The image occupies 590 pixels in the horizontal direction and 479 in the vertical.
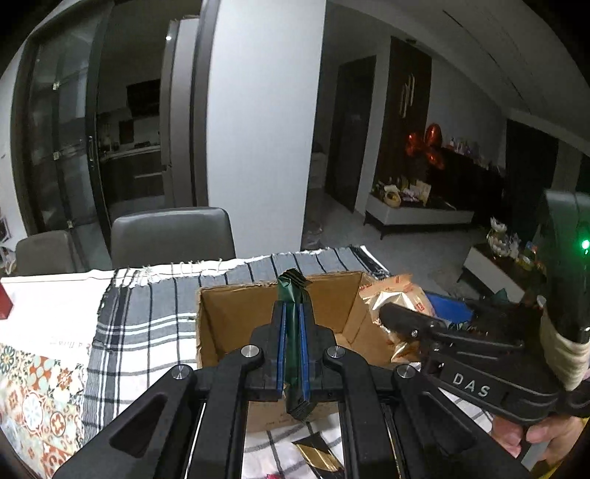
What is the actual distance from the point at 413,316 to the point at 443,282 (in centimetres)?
210.2

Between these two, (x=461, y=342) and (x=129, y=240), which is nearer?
(x=461, y=342)

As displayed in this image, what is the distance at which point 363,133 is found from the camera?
7.858 feet

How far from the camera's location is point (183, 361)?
31.6cm

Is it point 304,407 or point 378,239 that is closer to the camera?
point 304,407

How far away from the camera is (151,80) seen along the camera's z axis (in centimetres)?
205.0

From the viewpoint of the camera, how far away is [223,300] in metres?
0.27

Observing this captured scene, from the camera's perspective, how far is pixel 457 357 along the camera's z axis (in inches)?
3.24

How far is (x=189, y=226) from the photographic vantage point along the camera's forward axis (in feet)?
1.86

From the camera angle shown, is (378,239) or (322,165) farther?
(322,165)

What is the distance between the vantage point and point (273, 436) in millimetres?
232

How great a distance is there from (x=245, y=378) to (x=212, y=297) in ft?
0.69

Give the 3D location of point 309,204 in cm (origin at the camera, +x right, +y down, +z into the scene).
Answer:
(22.4, -60.7, 293.9)

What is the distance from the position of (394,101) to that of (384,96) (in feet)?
0.40

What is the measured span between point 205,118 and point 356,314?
1.15 m

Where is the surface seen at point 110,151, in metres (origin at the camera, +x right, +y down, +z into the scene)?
(-2.715, -1.479, 2.331)

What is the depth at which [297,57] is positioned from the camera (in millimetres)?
899
